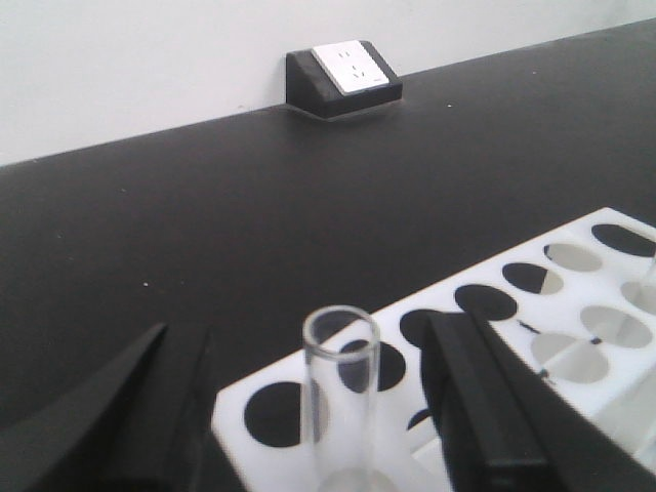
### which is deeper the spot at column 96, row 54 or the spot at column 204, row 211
the spot at column 96, row 54

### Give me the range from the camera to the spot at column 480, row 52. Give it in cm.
97.7 cm

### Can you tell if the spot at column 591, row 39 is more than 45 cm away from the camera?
yes

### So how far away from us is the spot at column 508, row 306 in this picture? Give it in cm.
20.0 cm

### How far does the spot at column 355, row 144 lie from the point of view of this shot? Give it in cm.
59.4 cm

